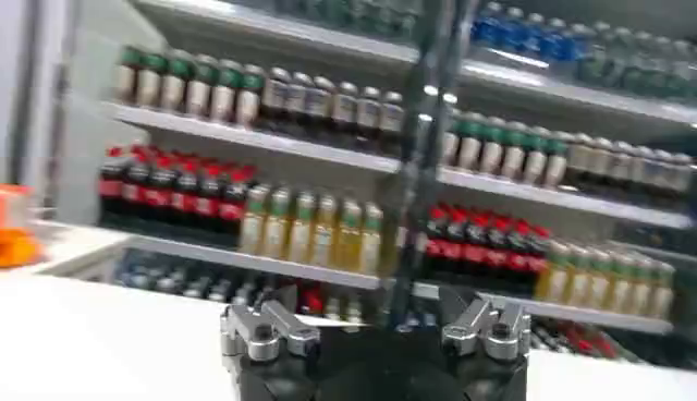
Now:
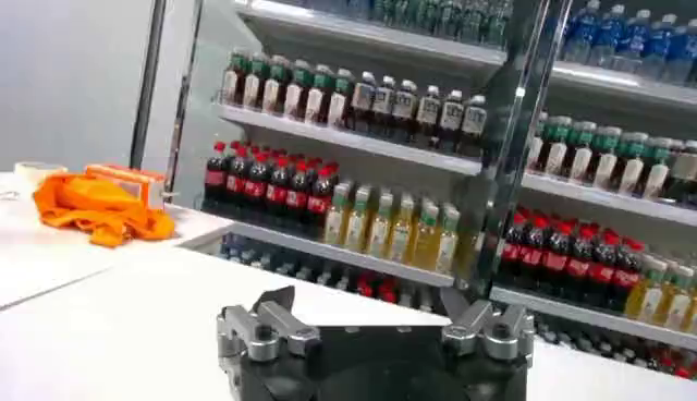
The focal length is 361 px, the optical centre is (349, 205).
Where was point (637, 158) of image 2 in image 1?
[539, 151]
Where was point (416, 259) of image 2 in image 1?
[341, 262]
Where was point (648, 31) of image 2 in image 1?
[542, 33]
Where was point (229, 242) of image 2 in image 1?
[132, 259]
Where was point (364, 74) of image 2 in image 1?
[275, 70]
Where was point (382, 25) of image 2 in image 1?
[292, 19]
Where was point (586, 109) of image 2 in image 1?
[492, 105]
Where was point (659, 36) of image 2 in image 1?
[549, 38]
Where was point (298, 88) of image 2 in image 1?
[204, 86]
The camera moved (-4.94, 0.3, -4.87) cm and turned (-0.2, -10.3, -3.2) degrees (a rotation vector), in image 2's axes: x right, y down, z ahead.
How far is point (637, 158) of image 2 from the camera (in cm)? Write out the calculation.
Match in image 1: (539, 151)
Lens distortion: small
Corrected for the turn = (539, 151) rotated by (0.2, 10.3, 3.2) degrees = (635, 157)
Parallax in x = 635 − 637 = -2 px, too small to triangulate
Depth by eye ≈ 106.7 cm
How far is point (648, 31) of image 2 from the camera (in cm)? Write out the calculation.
Match in image 1: (542, 33)
Lens distortion: small
Corrected for the turn = (542, 33) rotated by (0.2, 10.3, 3.2) degrees = (647, 24)
Parallax in y = 24 − 31 = -7 px, too small to triangulate
Depth by eye ≈ 109.9 cm
